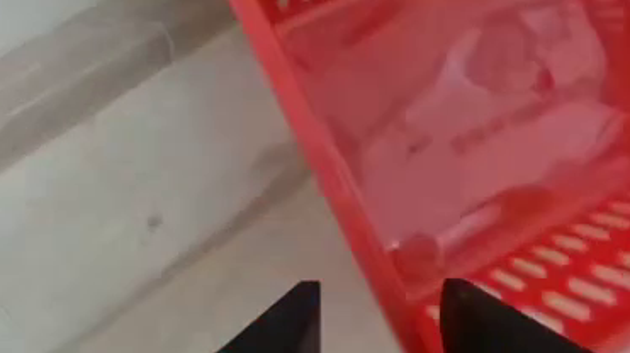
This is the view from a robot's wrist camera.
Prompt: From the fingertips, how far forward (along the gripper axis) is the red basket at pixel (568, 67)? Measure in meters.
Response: approx. 0.082 m

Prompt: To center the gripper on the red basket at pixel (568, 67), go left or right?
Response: right

